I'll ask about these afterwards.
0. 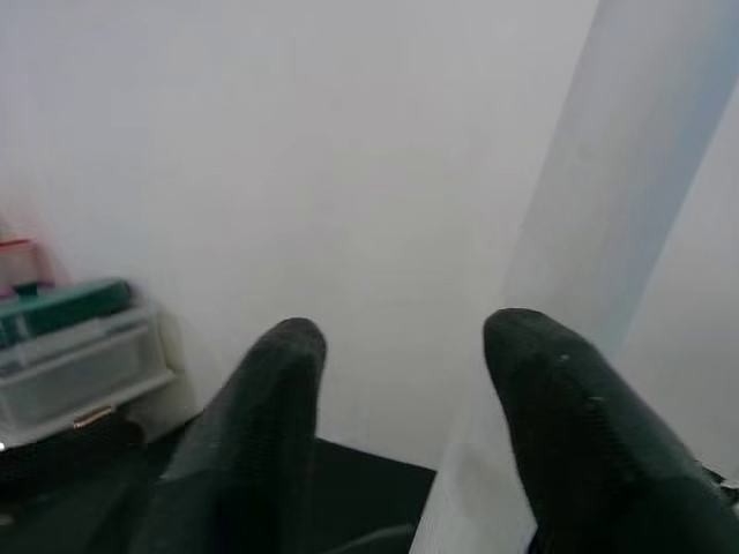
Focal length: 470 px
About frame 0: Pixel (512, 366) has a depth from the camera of 84 mm.
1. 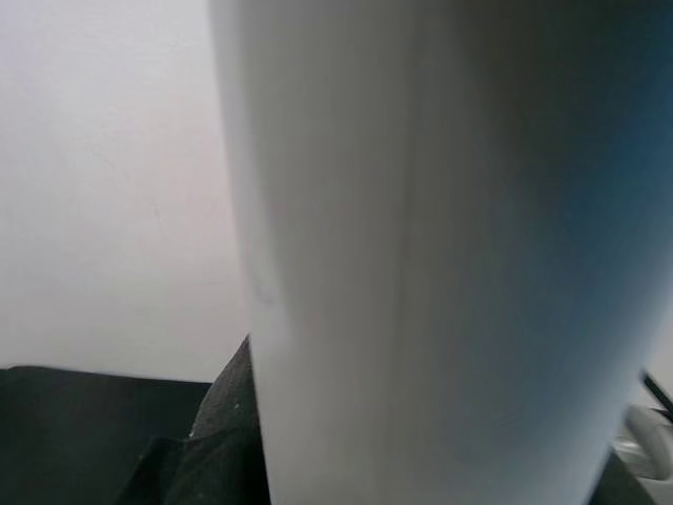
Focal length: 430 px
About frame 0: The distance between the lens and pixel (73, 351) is 851 mm.
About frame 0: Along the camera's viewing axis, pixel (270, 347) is 81 mm out.
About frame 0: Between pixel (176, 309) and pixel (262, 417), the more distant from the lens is pixel (176, 309).
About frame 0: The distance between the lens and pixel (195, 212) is 788 mm.
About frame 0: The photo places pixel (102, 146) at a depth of 832 mm.
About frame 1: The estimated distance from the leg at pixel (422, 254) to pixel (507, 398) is 27 mm.
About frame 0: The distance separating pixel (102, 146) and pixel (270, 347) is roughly 923 mm.
